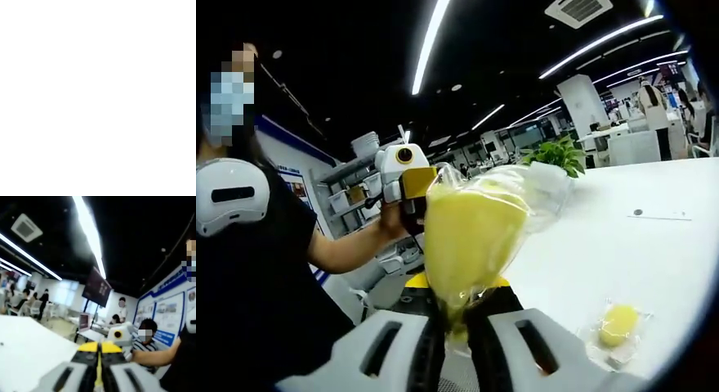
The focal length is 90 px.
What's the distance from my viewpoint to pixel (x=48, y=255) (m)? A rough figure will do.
3.1 meters.
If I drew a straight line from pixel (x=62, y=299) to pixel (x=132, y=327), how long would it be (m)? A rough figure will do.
5.0 meters.
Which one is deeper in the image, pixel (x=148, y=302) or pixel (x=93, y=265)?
Pixel (x=93, y=265).
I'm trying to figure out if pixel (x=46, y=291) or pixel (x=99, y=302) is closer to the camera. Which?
Pixel (x=99, y=302).
